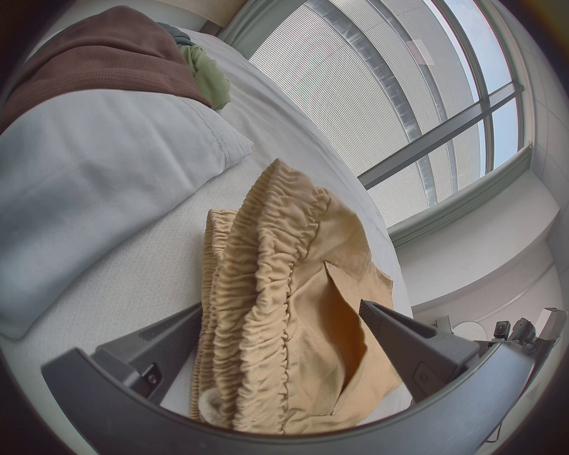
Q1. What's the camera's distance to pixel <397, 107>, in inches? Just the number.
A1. 32.1

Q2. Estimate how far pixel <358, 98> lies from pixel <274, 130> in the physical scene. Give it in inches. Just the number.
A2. 41.9

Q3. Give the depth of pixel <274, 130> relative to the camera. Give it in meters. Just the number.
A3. 0.272

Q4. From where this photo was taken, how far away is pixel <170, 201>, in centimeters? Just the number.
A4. 8.4

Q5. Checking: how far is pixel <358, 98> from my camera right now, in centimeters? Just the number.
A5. 82.6

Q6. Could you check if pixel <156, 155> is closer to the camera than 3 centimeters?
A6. no

